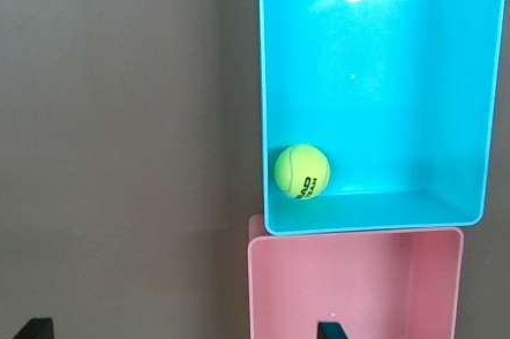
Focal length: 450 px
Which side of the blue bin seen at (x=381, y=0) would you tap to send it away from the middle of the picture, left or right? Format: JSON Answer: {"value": "left"}
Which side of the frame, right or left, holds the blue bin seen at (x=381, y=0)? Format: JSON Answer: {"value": "right"}
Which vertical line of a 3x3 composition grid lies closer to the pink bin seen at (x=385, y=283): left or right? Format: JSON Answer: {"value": "right"}
